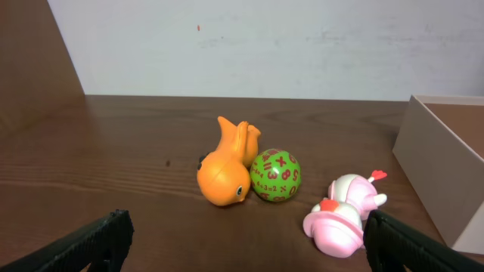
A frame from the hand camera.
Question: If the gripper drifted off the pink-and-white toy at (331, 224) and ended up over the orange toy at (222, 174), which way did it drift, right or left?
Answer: left

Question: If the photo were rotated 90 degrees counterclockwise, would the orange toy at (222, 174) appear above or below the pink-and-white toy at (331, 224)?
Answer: below

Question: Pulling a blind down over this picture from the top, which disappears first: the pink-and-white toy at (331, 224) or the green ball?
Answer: the green ball

